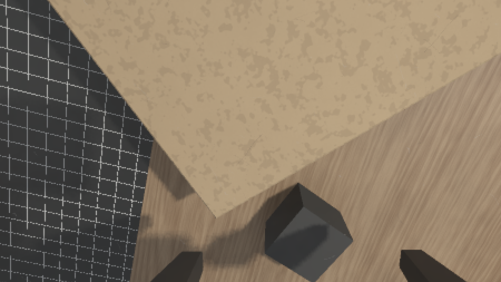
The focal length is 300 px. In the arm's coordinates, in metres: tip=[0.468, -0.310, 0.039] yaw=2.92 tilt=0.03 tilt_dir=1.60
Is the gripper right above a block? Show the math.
Block: at (306, 234)
Where the gripper would land: (290, 180)
Error right in the picture ≈ 0.008 m
Error up in the picture ≈ -0.017 m
Picture right, in the arm's axes = (cos(yaw), sin(yaw)) = (cos(2.92), sin(2.92)) = (-0.976, 0.220)
Picture up, in the arm's axes = (-sin(yaw), cos(yaw)) = (-0.220, -0.976)
Move = error right × picture right + error up × picture up = 0.008 × (-0.976, 0.220) + (-0.017) × (-0.220, -0.976) = (-0.004, 0.018) m
Target = tip + move = (0.468, -0.310) + (-0.004, 0.018) = (0.464, -0.292) m
Length of the move = √((-0.004)² + 0.018²) = 0.018 m
Lined up (within 0.02 m)? 0.018 < 0.02, so yes
